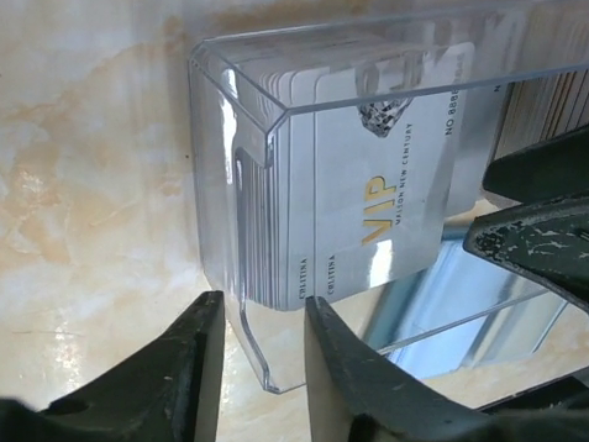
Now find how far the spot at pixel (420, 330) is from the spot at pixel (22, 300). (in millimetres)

approx 192 mm

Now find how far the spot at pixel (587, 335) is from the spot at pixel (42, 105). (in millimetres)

approx 411 mm

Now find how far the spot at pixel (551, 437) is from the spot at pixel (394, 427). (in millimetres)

approx 31 mm

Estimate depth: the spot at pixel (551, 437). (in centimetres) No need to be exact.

Estimated at 3 cm.

